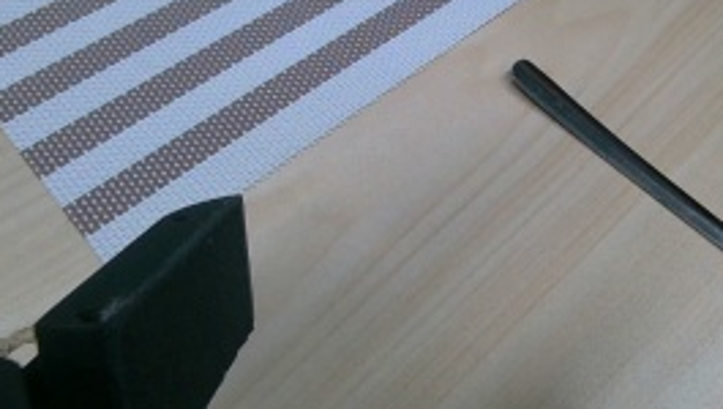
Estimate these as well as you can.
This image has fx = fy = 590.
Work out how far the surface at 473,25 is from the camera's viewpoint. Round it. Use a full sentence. In this image, the depth of the surface at 473,25 is roughly 19 centimetres.
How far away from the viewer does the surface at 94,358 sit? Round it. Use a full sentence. In camera coordinates, the surface at 94,358 has a depth of 7 centimetres.
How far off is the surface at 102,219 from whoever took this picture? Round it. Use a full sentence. The surface at 102,219 has a depth from the camera of 16 centimetres.
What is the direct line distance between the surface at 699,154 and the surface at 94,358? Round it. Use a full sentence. As the crow flies, the surface at 699,154 to the surface at 94,358 is 17 centimetres.
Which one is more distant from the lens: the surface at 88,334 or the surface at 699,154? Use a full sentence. Between the surface at 699,154 and the surface at 88,334, the one that lies farther from the camera is the surface at 699,154.
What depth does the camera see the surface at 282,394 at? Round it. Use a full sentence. From where the picture was taken, the surface at 282,394 is about 14 centimetres away.
